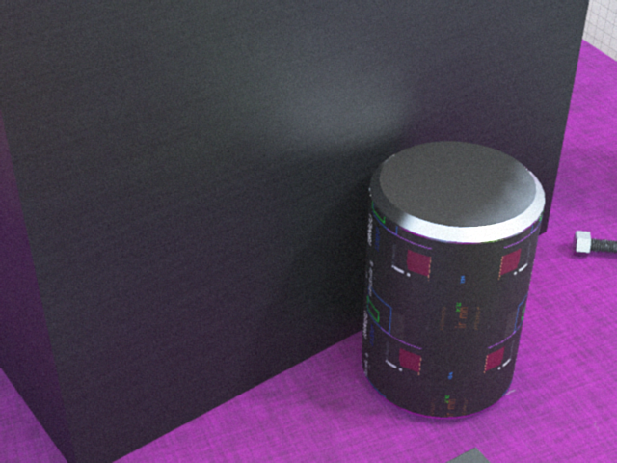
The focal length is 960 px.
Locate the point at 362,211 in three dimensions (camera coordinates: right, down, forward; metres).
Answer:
(0.025, -0.009, 0.450)

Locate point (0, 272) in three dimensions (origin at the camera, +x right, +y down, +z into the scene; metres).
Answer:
(-0.127, 0.017, 0.397)

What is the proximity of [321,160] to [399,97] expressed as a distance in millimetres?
46

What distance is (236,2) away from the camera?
0.35m

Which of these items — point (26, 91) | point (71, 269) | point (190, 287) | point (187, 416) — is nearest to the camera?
point (26, 91)

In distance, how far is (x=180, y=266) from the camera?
39.4cm

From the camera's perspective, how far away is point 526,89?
19.04 inches

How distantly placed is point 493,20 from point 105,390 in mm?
238

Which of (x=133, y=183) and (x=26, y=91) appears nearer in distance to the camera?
(x=26, y=91)

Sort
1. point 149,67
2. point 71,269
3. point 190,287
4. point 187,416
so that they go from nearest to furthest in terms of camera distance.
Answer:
point 149,67 → point 71,269 → point 190,287 → point 187,416

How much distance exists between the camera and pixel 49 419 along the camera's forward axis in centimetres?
42.4

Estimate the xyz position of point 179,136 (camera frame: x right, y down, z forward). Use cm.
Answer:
(-4.8, -3.6, 36.1)

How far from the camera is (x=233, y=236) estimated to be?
0.41 metres

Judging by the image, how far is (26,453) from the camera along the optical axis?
0.43 m

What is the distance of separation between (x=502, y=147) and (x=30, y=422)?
26.8 cm

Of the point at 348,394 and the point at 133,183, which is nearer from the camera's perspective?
the point at 133,183

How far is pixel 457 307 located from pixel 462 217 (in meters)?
0.04

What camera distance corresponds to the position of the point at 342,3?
1.244 ft

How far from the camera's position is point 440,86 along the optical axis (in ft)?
1.45

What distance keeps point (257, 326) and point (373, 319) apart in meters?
0.05

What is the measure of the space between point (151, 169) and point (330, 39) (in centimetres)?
8.9

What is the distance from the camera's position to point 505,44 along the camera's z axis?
456mm
